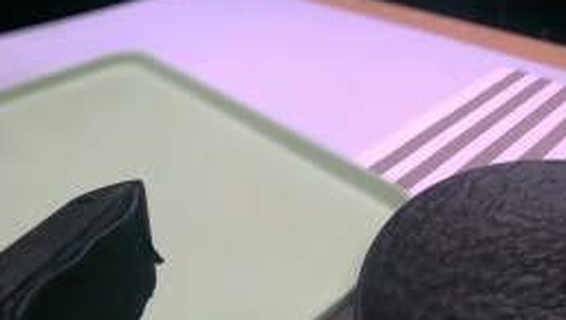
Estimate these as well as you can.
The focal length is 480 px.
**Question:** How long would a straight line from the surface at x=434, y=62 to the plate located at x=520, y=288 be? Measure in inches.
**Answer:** Close to 10.7 in.

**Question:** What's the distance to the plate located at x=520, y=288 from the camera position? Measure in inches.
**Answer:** Roughly 8.1 in from the viewpoint.

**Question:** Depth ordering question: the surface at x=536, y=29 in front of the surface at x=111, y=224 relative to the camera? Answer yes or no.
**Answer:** no

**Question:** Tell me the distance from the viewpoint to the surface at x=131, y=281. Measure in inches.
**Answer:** The camera is 3.3 in from the surface at x=131, y=281.

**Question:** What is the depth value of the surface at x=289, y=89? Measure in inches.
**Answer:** That's 16.6 in.

